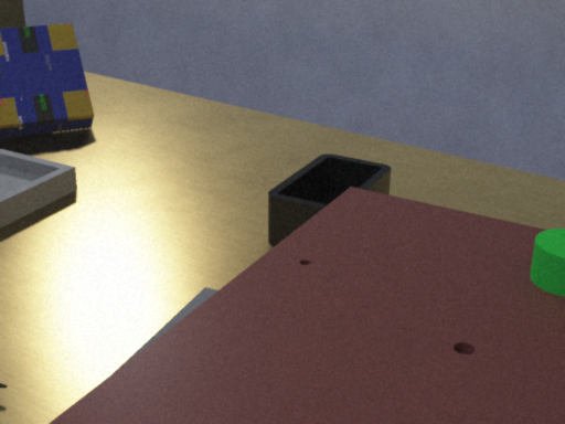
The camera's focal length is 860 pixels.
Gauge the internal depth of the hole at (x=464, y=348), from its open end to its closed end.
about 0.4 cm
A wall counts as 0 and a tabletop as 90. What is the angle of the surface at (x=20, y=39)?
about 44 deg
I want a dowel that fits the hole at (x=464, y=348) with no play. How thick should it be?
about 0.7 cm
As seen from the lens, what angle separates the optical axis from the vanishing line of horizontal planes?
about 24 deg
